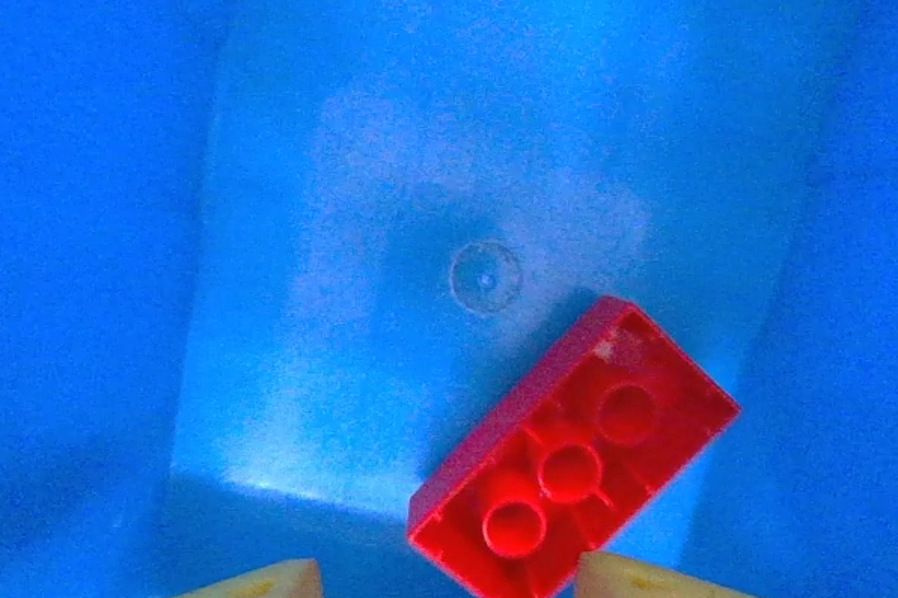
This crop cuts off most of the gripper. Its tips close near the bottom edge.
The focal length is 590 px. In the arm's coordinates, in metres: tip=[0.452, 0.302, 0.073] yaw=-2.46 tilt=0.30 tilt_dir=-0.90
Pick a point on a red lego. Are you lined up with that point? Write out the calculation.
Red lego: pixel (583, 443)
Going straight down, the gripper lands at: (448, 515)
Offset right in the image ≈ 0.028 m
Offset up in the image ≈ 0.015 m
Image right, in the arm's axes = (cos(yaw), sin(yaw)) = (cos(-2.46), sin(-2.46)) = (-0.777, -0.630)
Image up, in the arm's axes = (-sin(yaw), cos(yaw)) = (0.630, -0.777)
Move = offset right × image right + offset up × image up = 0.028 × (-0.777, -0.630) + 0.015 × (0.630, -0.777) = (-0.012, -0.029) m
New position = tip + move = (0.452, 0.302) + (-0.012, -0.029) = (0.440, 0.273) m
Distance to move = √((-0.012)² + (-0.029)²) = 0.031 m
Lined up (within 0.02 m)? 0.031 ≥ 0.02, so no
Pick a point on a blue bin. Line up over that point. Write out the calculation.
Blue bin: pixel (276, 240)
Going straight down, the gripper lands at: (448, 515)
Offset right in the image ≈ -0.036 m
Offset up in the image ≈ 0.057 m
Image right, in the arm's axes = (cos(yaw), sin(yaw)) = (cos(-2.46), sin(-2.46)) = (-0.777, -0.630)
Image up, in the arm's axes = (-sin(yaw), cos(yaw)) = (0.630, -0.777)
Move = offset right × image right + offset up × image up = -0.036 × (-0.777, -0.630) + 0.057 × (0.630, -0.777) = (0.064, -0.022) m
New position = tip + move = (0.452, 0.302) + (0.064, -0.022) = (0.516, 0.280) m
Distance to move = √(0.064² + (-0.022)²) = 0.068 m
Already lined up (within 0.02 m)? 0.068 ≥ 0.02, so no
